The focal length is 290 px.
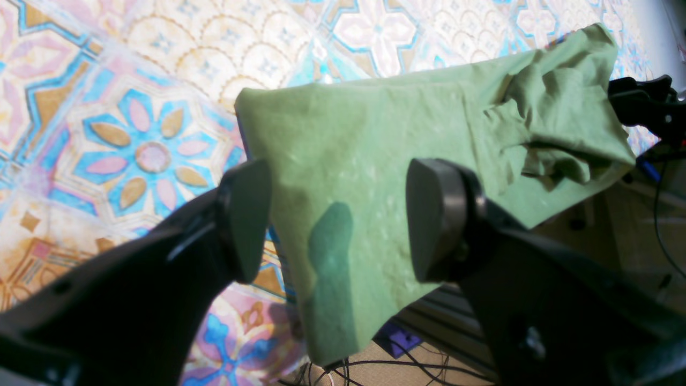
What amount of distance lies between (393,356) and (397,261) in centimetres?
30.4

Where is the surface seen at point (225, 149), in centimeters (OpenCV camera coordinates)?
(-7.6, -2.9, 18.1)

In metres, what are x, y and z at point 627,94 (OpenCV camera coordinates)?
(0.347, -0.127, 0.356)

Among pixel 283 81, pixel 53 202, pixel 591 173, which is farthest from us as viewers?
pixel 591 173

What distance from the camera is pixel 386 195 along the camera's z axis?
19.5cm

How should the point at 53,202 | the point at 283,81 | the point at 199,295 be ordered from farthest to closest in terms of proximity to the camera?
1. the point at 283,81
2. the point at 53,202
3. the point at 199,295

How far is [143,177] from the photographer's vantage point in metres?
0.16

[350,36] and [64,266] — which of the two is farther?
[350,36]

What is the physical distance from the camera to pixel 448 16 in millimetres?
280

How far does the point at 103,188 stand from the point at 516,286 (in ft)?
0.63

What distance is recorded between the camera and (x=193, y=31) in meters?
0.18

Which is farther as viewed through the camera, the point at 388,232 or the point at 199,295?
the point at 388,232

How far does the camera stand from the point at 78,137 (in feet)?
0.49

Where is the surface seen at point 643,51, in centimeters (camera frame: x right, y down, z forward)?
(50.6, -24.8, 48.8)

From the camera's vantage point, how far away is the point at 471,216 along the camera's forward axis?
0.264ft

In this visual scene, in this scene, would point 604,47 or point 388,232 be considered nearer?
point 388,232

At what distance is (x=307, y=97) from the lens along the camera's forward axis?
6.90 inches

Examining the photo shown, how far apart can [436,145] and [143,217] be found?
0.20 m

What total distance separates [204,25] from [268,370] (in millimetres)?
219

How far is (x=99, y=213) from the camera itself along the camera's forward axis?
0.498 feet

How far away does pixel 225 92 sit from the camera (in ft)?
0.60

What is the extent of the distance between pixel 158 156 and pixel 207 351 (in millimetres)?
116

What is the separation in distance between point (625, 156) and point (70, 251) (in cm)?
48.7
